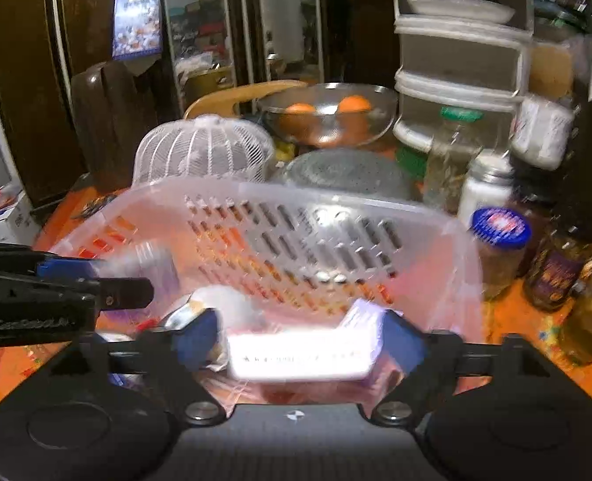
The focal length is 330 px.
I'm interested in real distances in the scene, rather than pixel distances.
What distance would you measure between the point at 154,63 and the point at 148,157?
0.676 m

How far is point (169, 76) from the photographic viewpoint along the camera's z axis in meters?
0.922

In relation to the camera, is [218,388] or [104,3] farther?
[104,3]

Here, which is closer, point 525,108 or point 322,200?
point 322,200

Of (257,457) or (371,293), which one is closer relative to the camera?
(257,457)

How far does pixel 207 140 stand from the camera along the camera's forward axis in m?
0.406

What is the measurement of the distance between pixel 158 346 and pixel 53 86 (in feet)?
3.924

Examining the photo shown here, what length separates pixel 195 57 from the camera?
94.0cm

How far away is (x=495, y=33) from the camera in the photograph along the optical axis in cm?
32.5

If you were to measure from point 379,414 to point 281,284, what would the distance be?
0.765 feet

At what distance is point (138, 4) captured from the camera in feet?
2.357

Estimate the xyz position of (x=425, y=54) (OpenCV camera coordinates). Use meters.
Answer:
(0.198, -0.284, 0.415)

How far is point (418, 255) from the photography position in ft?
0.716

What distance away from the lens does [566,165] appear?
0.872 ft

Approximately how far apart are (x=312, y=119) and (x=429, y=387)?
0.593 m

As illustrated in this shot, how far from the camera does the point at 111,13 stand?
0.726 metres

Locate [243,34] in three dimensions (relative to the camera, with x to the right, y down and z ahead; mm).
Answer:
(-184, -700, 950)

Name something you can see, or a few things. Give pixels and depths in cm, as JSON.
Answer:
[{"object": "purple box", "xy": [364, 316], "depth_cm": 23.8}]
